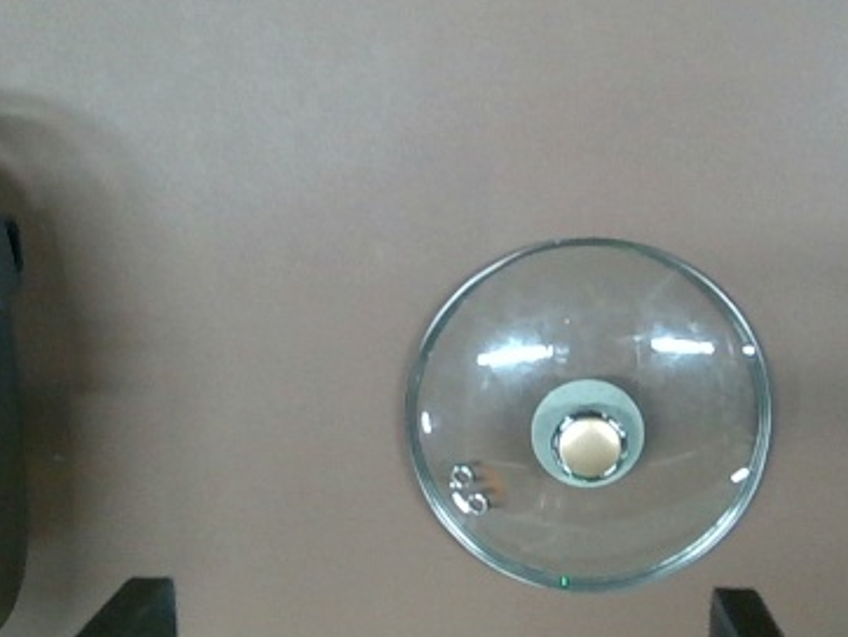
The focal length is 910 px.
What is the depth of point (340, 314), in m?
0.603
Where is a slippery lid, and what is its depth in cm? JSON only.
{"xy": [591, 389], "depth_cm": 56.9}
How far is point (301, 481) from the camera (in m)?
0.619
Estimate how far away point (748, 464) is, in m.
0.603
